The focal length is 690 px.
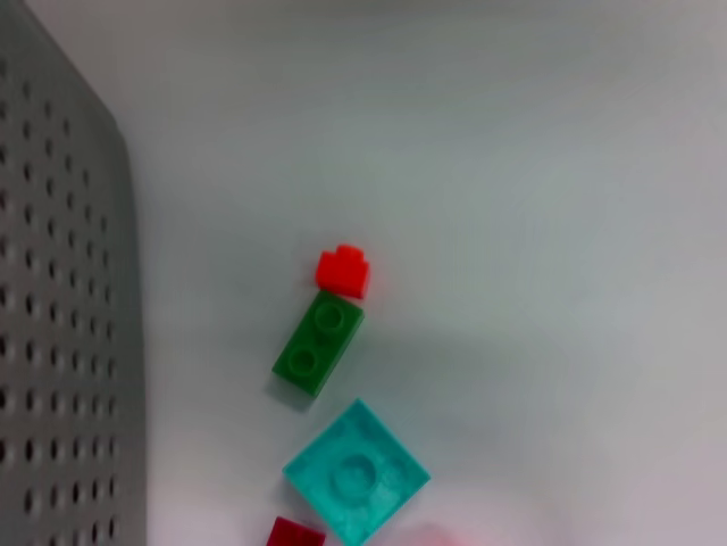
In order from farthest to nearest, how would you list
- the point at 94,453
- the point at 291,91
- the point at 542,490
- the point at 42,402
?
1. the point at 291,91
2. the point at 542,490
3. the point at 94,453
4. the point at 42,402

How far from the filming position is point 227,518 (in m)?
0.21

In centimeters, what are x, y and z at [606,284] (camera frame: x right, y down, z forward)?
(8.0, 0.2, 22.4)

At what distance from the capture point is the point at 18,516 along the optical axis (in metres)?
0.14

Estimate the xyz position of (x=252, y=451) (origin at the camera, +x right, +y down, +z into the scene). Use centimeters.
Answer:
(-3.2, 5.4, 21.8)

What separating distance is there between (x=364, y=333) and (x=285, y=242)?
41 mm

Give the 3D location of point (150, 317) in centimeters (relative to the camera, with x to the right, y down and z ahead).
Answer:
(-6.7, 1.3, 22.8)

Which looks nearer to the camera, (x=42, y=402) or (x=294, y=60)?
(x=42, y=402)

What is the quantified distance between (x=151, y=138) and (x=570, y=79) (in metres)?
0.15

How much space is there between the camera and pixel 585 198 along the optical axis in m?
0.23

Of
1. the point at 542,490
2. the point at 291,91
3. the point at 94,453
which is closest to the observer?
the point at 94,453

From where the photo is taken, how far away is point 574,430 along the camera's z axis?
214 millimetres

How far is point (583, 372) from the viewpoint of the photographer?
218 mm

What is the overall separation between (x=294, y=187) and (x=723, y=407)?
15.2 centimetres

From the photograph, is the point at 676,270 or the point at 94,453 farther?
the point at 676,270

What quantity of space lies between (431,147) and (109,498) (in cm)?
14.7

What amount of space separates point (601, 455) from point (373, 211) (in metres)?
0.10

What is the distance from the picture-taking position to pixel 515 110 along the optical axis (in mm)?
239

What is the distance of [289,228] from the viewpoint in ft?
0.77

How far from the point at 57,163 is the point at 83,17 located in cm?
11.0

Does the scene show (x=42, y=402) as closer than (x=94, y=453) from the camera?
Yes

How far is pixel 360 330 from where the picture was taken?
8.84 inches

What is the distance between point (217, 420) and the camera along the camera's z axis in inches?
8.69
